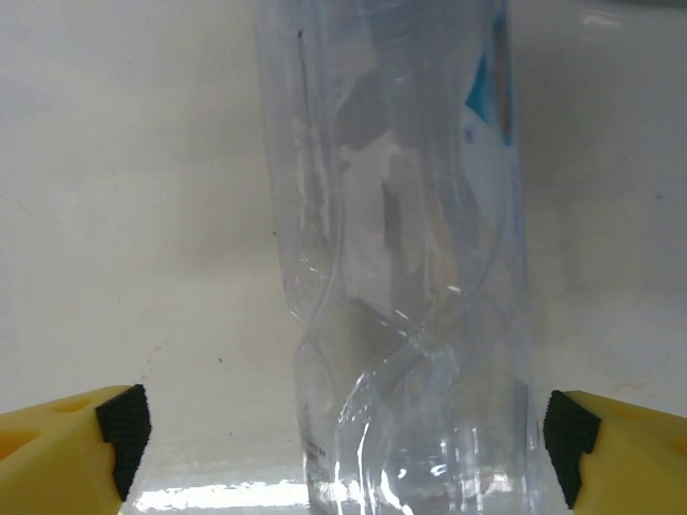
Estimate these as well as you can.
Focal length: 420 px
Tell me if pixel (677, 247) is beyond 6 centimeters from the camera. yes
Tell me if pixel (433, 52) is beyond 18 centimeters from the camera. no
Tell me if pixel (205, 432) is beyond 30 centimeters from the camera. no
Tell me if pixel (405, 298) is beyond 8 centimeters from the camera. yes
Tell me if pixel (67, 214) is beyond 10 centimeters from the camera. yes
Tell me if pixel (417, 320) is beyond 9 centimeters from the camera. yes
